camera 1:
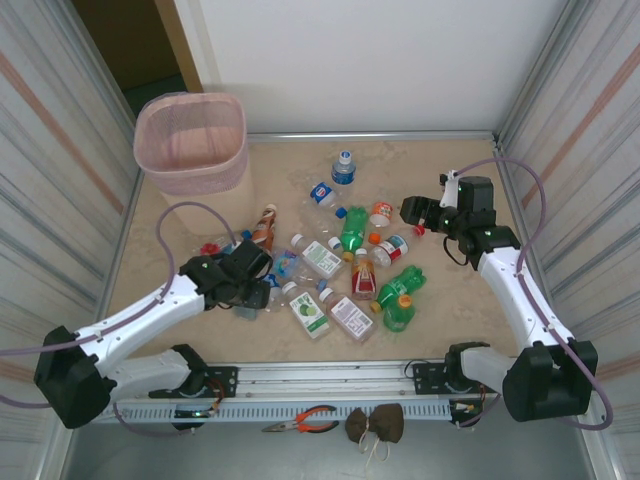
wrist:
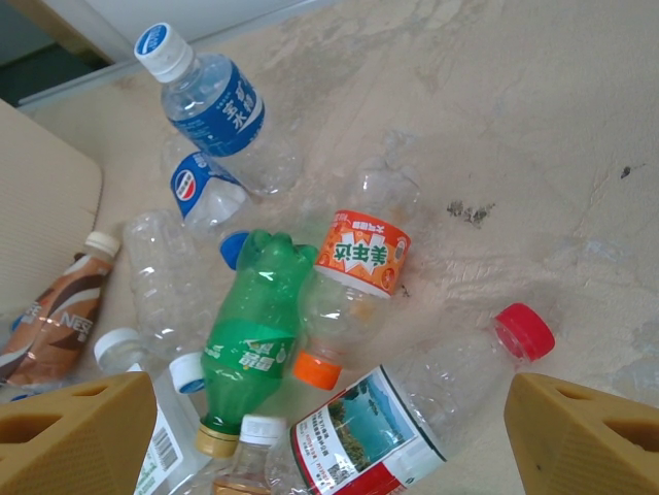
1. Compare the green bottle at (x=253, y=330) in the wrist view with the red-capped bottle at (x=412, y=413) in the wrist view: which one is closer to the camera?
The red-capped bottle
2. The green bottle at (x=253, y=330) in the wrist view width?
Approx. 0.058 meters
